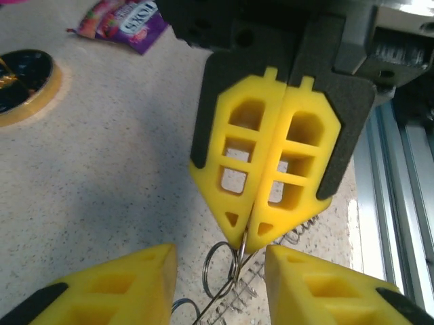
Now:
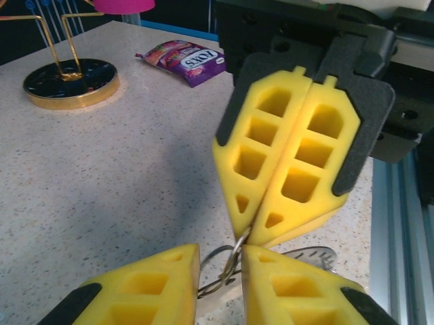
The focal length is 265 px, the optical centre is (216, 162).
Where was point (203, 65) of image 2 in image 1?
[146, 24]
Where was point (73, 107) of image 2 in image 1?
[22, 118]
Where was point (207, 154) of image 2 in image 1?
[180, 133]
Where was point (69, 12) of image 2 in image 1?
out of view
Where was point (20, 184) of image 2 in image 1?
[3, 222]
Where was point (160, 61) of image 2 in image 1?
[97, 32]
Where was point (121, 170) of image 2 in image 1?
[99, 177]
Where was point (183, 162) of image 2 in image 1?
[158, 150]
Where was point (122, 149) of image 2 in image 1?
[91, 152]
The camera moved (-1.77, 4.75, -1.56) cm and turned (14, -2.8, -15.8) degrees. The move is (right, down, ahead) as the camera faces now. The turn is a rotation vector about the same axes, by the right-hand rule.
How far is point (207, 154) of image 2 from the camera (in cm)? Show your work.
Match in image 1: (180, 133)
Lens distortion: small
With the camera's turn undone = (180, 133) rotated by (-14, 2.8, 15.8) degrees = (193, 190)
Parallax in y = 190 − 154 = 36 px
Pixels from centre = 190 − 162 = 28 px
Depth = (focal length × move down − pixels from centre × move ahead) ÷ parallax = (265 × 4.75 − 28 × (-1.56)) ÷ 36 = (1258.75 − (-43.68)) ÷ 36 = 1302.43 ÷ 36 = 36.2 cm
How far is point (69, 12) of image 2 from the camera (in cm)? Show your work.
Match in image 1: out of view, so can't triangulate
Estimated depth ≈ 63.0 cm
